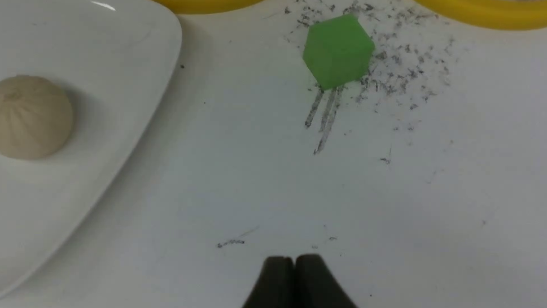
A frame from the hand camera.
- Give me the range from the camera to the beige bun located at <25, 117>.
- Around 28.7 cm
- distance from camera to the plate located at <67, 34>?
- Around 36.3 cm
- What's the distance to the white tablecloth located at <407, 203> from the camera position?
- Around 32.8 cm
